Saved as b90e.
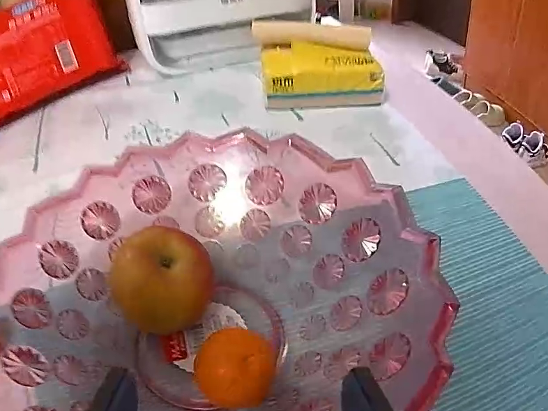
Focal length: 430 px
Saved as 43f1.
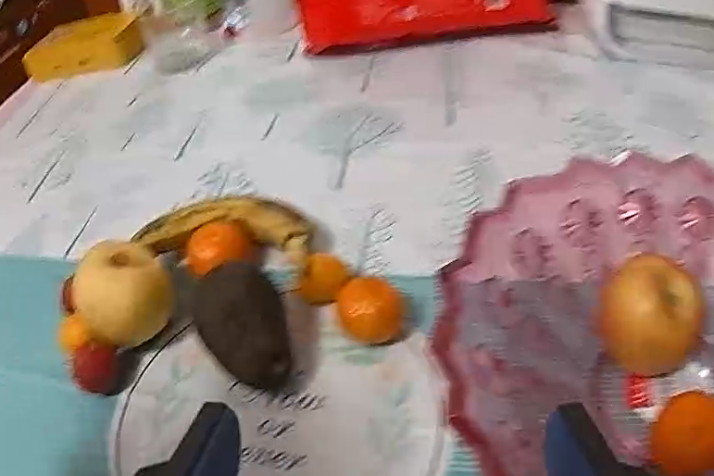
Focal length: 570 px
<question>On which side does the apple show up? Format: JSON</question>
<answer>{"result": "right"}</answer>
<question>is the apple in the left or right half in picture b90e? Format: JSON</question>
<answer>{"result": "left"}</answer>
